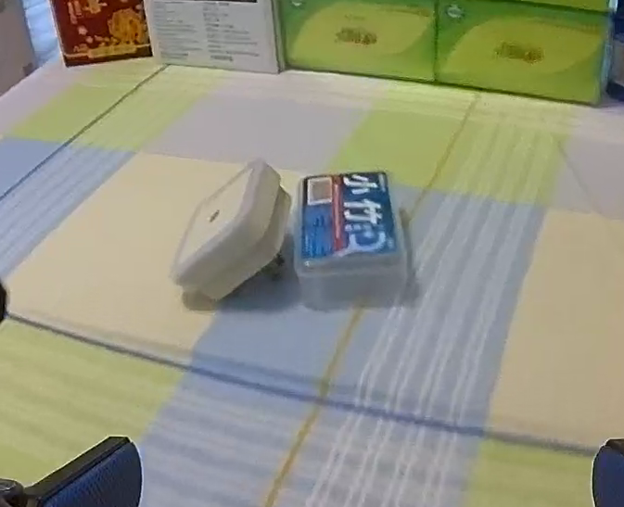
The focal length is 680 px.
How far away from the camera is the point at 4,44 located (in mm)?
1280

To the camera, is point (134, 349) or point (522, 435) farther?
point (134, 349)

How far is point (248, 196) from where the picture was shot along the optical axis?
34.1cm

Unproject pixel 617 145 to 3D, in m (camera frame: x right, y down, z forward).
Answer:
(0.212, -0.077, 0.450)

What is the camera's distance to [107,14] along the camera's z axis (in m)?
0.60

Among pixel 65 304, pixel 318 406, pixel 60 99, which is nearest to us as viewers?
pixel 318 406

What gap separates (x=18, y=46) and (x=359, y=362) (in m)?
1.29

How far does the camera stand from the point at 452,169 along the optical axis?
0.44m

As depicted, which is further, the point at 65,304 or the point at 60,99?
the point at 60,99

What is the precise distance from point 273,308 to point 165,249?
8.8 centimetres

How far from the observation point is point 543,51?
0.48 meters

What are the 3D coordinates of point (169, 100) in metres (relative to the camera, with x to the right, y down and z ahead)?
(-0.119, -0.127, 0.560)

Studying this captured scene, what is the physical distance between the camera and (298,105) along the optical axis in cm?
53.2

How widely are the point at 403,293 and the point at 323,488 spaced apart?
4.78 inches

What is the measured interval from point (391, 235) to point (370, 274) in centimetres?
2.2

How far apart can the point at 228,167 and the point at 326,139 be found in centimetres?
7.3

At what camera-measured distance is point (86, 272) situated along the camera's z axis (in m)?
0.40

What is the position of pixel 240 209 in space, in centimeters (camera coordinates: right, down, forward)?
(-3.5, -2.1, 33.5)

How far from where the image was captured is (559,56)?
48.1cm

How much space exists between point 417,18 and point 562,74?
118mm

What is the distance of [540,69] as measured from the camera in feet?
1.62

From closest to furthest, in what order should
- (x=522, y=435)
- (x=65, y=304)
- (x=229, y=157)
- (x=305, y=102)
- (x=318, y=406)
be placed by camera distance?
(x=522, y=435)
(x=318, y=406)
(x=65, y=304)
(x=229, y=157)
(x=305, y=102)

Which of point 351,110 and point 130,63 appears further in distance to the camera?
point 130,63
